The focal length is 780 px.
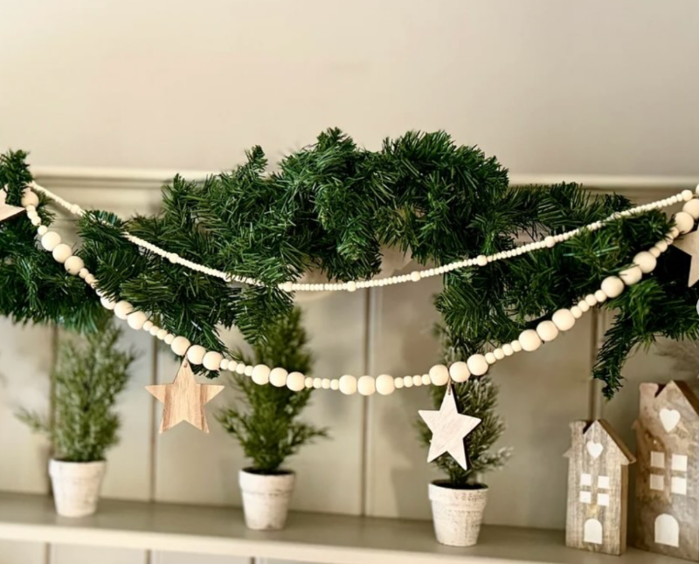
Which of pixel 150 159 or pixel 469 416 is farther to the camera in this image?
pixel 150 159

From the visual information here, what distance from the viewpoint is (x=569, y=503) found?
0.82 metres

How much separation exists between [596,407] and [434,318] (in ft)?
0.68

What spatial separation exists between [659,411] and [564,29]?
0.45 m

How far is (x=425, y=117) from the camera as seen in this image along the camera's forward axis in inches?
36.7

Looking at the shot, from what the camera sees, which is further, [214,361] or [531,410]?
[531,410]

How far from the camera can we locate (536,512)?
895 mm

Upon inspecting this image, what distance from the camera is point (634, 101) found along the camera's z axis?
0.91m

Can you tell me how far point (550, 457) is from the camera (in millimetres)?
893

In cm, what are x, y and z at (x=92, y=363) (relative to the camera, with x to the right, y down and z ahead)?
(-30, 10, 91)

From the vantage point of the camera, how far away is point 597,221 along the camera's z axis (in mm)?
687

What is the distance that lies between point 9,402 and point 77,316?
0.23 metres

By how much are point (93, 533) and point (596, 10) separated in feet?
2.68

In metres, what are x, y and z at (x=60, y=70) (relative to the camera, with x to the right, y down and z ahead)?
(-0.37, -0.27, 0.99)

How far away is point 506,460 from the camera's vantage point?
0.89 meters

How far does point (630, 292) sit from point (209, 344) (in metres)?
0.39

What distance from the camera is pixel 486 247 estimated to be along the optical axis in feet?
2.27

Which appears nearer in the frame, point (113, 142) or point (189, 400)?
point (189, 400)

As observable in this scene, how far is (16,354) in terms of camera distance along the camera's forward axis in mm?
986

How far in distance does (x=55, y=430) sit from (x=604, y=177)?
0.69 m

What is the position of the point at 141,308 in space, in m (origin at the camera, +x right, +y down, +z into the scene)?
(-0.20, 0.03, 0.76)
